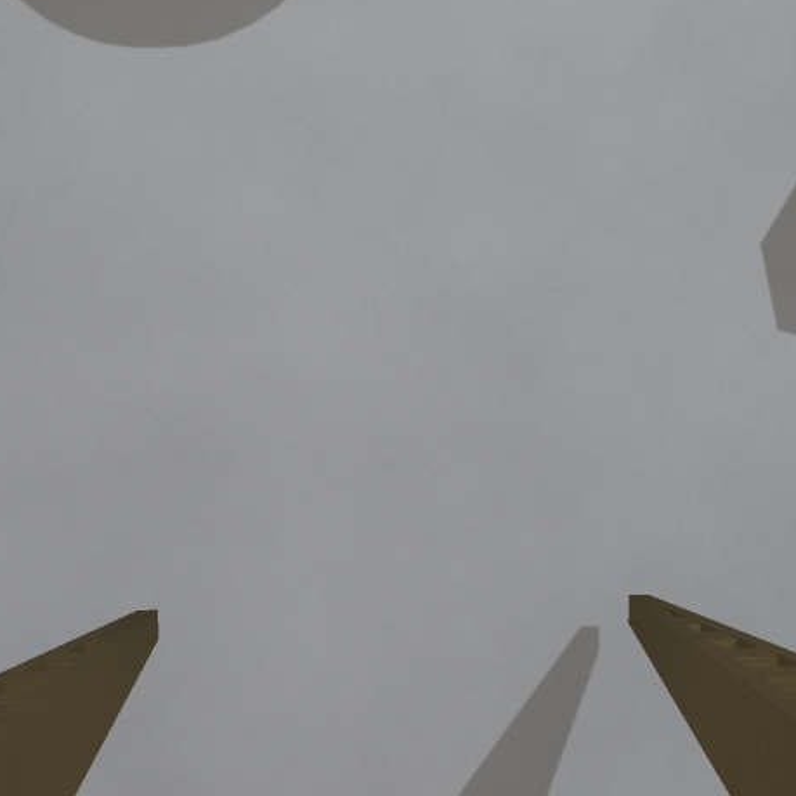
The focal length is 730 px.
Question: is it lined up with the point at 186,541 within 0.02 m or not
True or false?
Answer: false

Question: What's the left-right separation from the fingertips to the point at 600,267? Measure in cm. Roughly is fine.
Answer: Around 3 cm right.

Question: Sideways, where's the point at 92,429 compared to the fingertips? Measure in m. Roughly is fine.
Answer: Close to 0.05 m left.

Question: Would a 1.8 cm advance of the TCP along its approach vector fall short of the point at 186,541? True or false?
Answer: false

